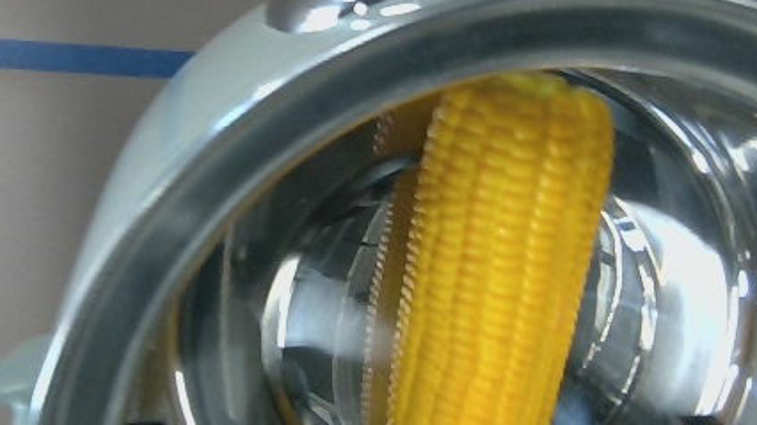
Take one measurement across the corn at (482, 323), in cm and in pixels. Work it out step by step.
Physical size: about 4.8 cm
Opposite edges: (401, 307), (570, 341)
Size in the image = sqrt((570 - 401)^2 + (341 - 307)^2) = 172 px
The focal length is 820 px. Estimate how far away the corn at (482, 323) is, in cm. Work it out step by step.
Depth = focal length * physical size / size in the image = 820 * 4.8 / 172 = 22.9 cm
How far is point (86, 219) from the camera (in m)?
0.293
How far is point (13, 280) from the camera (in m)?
0.295
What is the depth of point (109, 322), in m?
0.163
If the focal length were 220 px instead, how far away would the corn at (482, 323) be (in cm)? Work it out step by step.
Depth = focal length * physical size / size in the image = 220 * 4.8 / 172 = 6.1 cm
